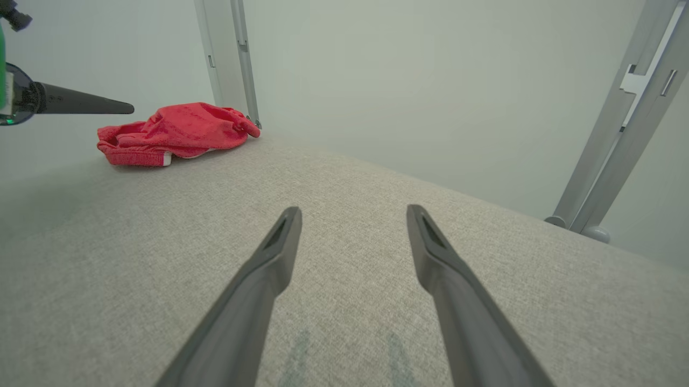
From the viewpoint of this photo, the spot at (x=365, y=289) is 6.6 inches away.
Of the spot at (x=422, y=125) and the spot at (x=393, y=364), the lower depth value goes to the spot at (x=393, y=364).
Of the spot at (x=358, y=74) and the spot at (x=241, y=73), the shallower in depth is the spot at (x=358, y=74).
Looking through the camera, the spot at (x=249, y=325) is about 2.5 inches away.
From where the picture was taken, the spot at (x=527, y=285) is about 6.8 inches away.
